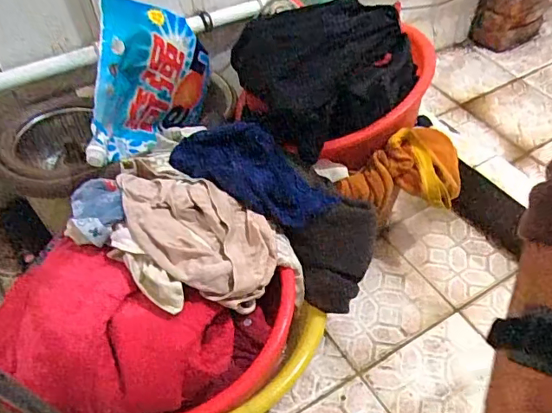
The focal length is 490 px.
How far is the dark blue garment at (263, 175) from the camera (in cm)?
76.1
